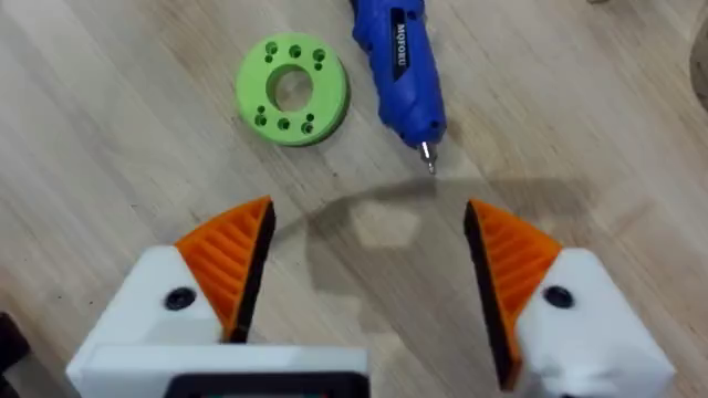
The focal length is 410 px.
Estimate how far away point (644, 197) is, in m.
0.32
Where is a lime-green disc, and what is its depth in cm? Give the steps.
Pixel: (291, 51)
Edges: (292, 33), (292, 145)
Span in pixels = 145 − 33 = 112 px
Physical span ≈ 8.7 cm
Depth = focal length × physical span / span in pixels = 410 × 8.7 / 112 = 31.8 cm
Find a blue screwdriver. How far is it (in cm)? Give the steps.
Pixel: (389, 33)
Edges: (377, 89), (438, 77)
Span in pixels = √((438 − 377)² + (89 − 77)²) = 62 px
Physical span ≈ 4.5 cm
Depth = focal length × physical span / span in pixels = 410 × 4.5 / 62 = 29.8 cm
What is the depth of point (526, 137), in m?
0.32
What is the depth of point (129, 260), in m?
0.36
